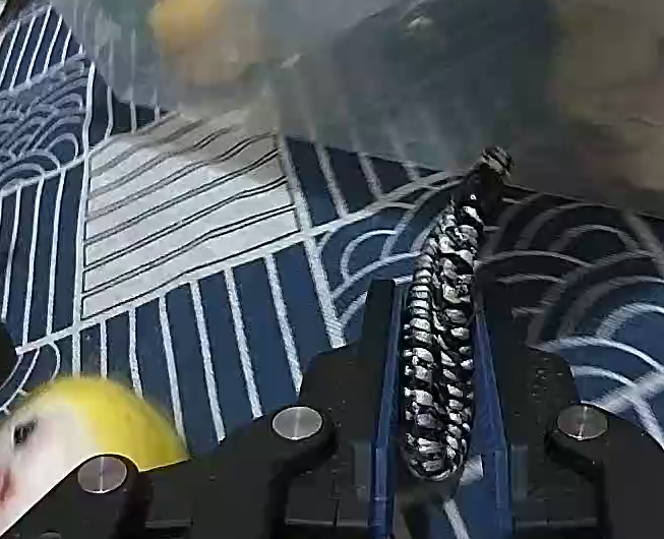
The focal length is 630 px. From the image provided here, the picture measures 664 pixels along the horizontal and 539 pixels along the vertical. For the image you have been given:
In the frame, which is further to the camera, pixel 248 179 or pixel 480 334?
pixel 248 179

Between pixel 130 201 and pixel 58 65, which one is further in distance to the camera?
pixel 58 65

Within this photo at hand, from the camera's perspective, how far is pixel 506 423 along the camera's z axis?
0.083m

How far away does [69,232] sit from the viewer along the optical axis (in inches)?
7.78

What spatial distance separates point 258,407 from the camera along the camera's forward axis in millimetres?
141

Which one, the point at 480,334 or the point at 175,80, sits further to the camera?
the point at 175,80

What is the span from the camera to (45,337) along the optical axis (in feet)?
0.578

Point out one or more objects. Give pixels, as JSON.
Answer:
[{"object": "braided cord", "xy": [440, 331]}]

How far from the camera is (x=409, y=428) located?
0.107 m

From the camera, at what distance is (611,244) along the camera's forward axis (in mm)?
133

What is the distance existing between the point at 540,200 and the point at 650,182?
0.029 m

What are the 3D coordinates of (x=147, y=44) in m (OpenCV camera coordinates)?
(-0.057, -0.065, 0.175)

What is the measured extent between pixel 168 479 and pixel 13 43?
0.304 metres

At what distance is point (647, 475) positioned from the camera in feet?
0.223

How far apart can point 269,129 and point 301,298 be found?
5.8 centimetres

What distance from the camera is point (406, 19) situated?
0.115 metres

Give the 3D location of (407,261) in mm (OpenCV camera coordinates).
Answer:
(18, -2, 150)

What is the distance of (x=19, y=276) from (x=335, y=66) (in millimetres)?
130
